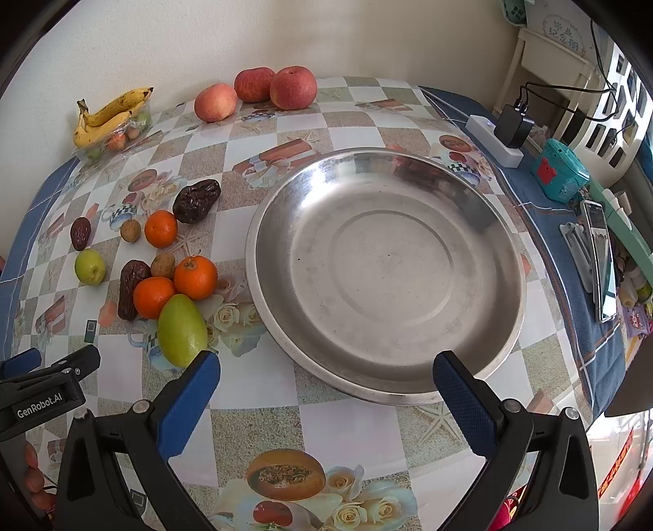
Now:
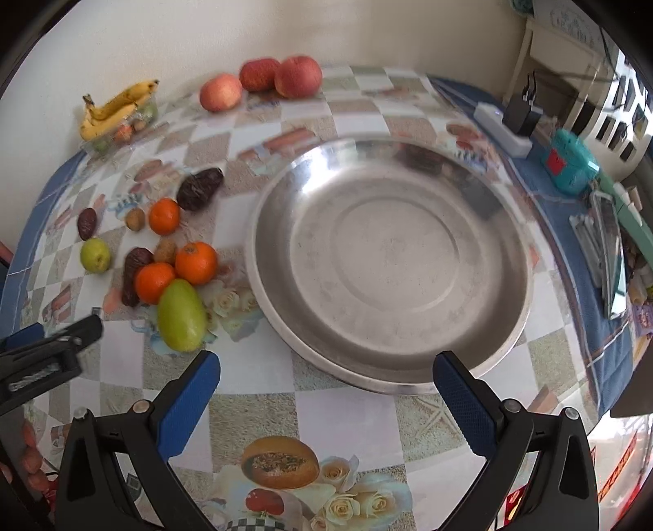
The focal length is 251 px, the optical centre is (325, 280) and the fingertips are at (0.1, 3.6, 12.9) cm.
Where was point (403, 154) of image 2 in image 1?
[401, 169]
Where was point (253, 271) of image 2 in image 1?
[254, 283]
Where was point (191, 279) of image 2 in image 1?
[190, 294]
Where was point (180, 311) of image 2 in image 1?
[180, 326]
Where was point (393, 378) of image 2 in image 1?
[394, 388]
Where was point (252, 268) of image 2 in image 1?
[254, 280]
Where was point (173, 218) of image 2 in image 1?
[170, 231]
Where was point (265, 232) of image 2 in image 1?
[264, 246]
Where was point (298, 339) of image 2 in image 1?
[301, 352]
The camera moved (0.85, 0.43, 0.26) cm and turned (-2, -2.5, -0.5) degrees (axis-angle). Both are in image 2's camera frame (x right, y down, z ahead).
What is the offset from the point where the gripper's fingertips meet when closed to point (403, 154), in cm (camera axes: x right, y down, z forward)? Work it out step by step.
In image 1: (401, 169)
Lens distortion: too large to triangulate
Depth by eye ≈ 22.7 cm
Right of the camera ≈ 8.1 cm
Down from the camera ≈ -13.0 cm
Offset = (right, down, depth) − fingertips = (8.1, -13.0, 22.7) − (0.1, 3.6, 12.9) = (8.0, -16.6, 9.8) cm
Between the fingers? no
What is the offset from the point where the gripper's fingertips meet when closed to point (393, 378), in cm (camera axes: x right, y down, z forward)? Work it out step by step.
In image 1: (394, 388)
Lens distortion: too large to triangulate
Depth by eye ≈ 13.6 cm
Right of the camera ≈ 4.0 cm
Down from the camera ≈ 5.7 cm
Offset = (right, down, depth) − fingertips = (4.0, 5.7, 13.6) − (0.1, 3.6, 12.9) = (3.9, 2.1, 0.7) cm
Between the fingers? no
